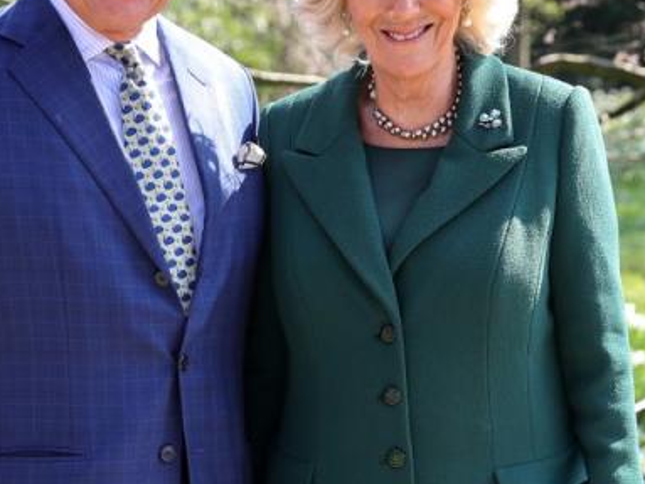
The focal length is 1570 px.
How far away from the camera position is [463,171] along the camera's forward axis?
87.4 inches

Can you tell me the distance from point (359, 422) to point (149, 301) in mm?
346

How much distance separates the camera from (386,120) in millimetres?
2320

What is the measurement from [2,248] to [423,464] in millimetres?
651

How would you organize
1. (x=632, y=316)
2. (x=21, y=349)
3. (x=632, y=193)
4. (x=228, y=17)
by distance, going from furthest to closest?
(x=632, y=193) > (x=228, y=17) > (x=632, y=316) > (x=21, y=349)

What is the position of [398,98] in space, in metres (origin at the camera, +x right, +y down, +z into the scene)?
(0.11, -0.21, 2.32)

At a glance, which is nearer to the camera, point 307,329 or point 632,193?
point 307,329

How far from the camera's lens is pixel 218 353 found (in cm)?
218

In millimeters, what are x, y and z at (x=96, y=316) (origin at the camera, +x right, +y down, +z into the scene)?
(-297, 97, 2056)

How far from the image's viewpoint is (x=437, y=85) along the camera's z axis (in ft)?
7.57

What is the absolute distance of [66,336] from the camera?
80.6 inches

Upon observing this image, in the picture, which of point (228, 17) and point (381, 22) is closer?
point (381, 22)

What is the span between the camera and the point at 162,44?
2.31 meters

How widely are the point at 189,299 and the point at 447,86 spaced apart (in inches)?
19.8

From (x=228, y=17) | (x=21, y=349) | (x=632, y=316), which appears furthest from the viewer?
(x=228, y=17)

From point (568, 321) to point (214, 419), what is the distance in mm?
518

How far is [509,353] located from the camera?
2.20 meters

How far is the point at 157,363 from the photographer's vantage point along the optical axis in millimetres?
2102

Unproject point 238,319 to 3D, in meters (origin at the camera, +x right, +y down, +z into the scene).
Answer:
(-0.12, 0.11, 2.23)

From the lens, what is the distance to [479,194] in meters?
2.20

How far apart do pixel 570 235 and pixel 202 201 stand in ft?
1.70

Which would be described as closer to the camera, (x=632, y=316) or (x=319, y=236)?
(x=319, y=236)

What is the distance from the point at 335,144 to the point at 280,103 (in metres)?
0.19
